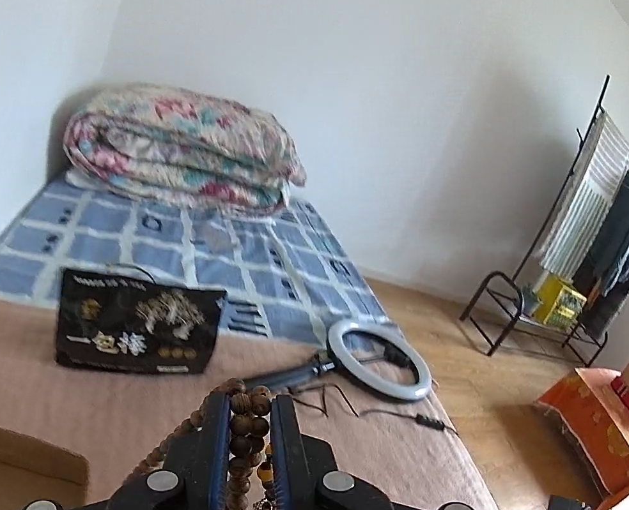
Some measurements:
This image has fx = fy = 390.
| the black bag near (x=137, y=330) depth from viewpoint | 492 millimeters. |
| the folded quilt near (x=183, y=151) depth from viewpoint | 1081 millimeters. |
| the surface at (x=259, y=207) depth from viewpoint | 1250 millimeters. |
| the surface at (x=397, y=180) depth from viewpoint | 1898 millimeters. |
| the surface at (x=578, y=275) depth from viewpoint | 2243 millimeters. |
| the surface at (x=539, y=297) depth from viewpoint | 2053 millimeters. |
